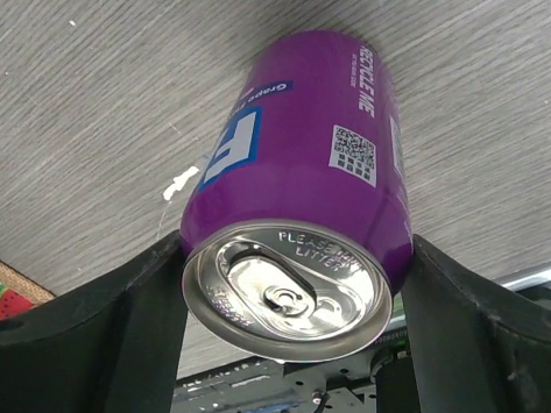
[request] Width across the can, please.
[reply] Roughly 58 mm
